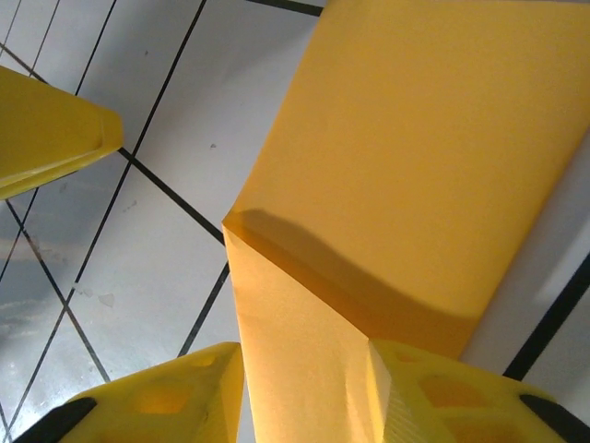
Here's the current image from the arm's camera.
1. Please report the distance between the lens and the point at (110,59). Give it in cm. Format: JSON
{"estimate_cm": 23.8}
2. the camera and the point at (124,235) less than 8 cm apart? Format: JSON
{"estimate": false}
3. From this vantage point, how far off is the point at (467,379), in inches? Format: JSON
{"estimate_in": 2.7}
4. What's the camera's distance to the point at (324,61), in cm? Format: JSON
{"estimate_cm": 13.8}
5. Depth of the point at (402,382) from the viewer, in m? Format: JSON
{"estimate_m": 0.067}
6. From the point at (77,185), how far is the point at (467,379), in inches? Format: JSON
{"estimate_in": 9.8}
